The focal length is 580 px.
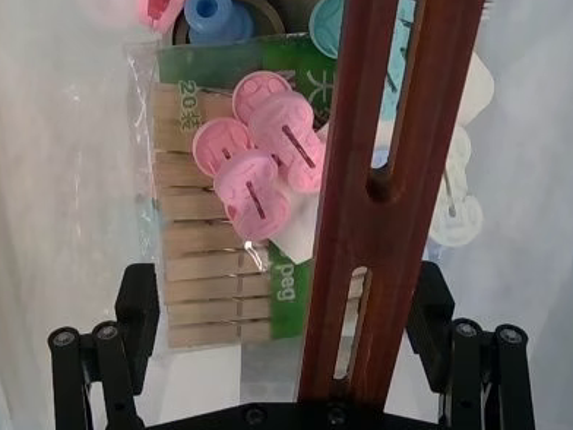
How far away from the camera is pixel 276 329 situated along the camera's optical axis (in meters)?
0.290

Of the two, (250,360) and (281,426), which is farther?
(250,360)

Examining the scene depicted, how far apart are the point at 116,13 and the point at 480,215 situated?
6.98 inches

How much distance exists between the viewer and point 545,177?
0.903 ft

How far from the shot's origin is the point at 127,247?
293 mm

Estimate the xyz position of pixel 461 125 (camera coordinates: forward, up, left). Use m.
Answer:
(0.247, 0.038, -0.073)

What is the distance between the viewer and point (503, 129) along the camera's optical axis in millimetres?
264

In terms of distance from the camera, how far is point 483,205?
28.0 centimetres

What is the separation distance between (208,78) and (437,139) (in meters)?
0.144

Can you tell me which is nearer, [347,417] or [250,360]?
[347,417]

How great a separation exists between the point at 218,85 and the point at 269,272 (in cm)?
9.1

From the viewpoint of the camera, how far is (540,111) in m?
0.261

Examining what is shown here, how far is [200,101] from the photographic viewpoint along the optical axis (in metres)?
0.231

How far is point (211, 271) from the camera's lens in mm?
265

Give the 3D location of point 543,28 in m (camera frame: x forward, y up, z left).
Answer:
(0.245, 0.077, -0.105)

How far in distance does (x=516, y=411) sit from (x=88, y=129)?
20.8 cm

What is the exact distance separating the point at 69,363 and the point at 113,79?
149 mm

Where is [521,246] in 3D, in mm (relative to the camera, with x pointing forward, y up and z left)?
(293, -16, -116)

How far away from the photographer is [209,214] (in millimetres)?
251

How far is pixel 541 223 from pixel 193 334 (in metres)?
0.177
